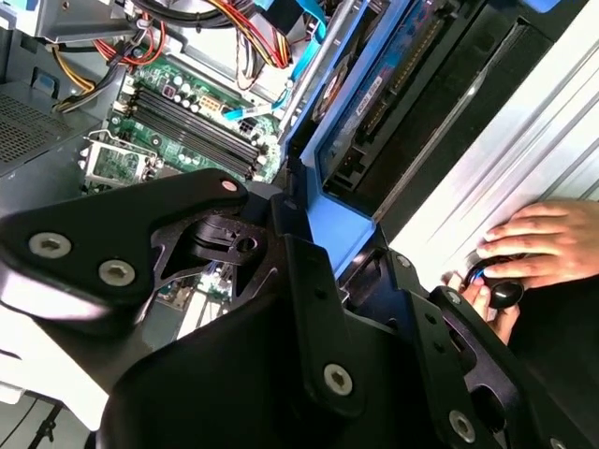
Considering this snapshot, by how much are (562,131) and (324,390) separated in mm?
446

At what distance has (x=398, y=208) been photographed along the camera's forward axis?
24.3 centimetres

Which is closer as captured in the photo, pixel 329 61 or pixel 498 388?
pixel 498 388

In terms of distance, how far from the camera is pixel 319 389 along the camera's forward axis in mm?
60

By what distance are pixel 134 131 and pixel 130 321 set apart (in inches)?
14.26

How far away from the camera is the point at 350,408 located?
0.060 meters

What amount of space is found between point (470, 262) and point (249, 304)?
1.471 feet

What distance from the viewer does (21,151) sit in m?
0.288

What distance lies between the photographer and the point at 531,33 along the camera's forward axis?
7.58 inches

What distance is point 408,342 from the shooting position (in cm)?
8.6

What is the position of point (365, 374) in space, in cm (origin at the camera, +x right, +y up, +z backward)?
(1.4, -3.2, -7.7)

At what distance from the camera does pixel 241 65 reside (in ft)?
1.157

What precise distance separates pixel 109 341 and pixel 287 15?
142 millimetres

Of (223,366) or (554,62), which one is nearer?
(223,366)

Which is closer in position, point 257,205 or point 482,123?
point 257,205

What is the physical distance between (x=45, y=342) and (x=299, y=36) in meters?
0.333

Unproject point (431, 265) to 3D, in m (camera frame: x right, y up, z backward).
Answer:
(0.172, -0.055, -0.476)

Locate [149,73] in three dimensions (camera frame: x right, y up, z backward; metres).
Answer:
(-0.143, 0.143, -0.353)

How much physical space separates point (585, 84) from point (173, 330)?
1.637 feet

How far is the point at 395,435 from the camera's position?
67 mm

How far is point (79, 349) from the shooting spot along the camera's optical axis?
62mm

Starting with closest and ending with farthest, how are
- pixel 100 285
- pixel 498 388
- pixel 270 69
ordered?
pixel 100 285 < pixel 498 388 < pixel 270 69

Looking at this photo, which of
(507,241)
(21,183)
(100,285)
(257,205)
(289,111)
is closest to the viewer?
(100,285)
